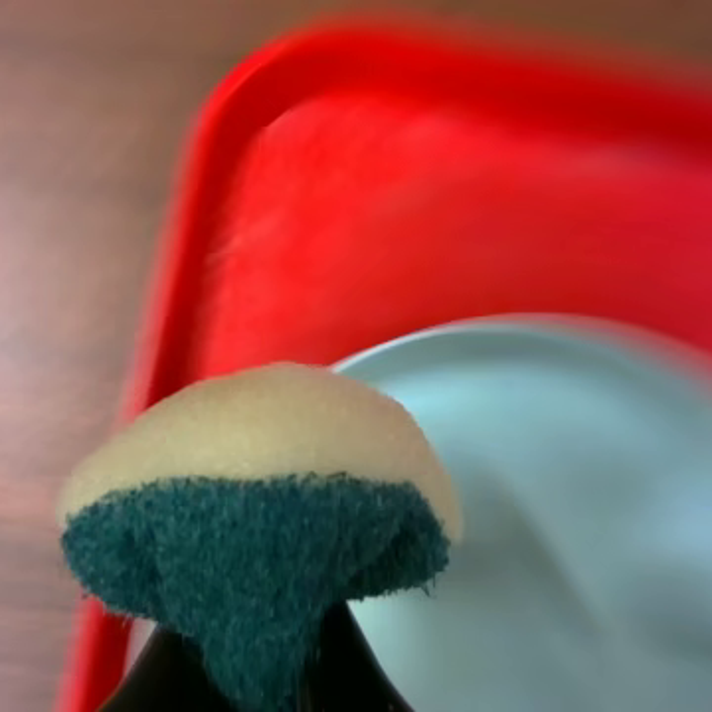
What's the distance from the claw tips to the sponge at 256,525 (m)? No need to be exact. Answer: 0.03 m
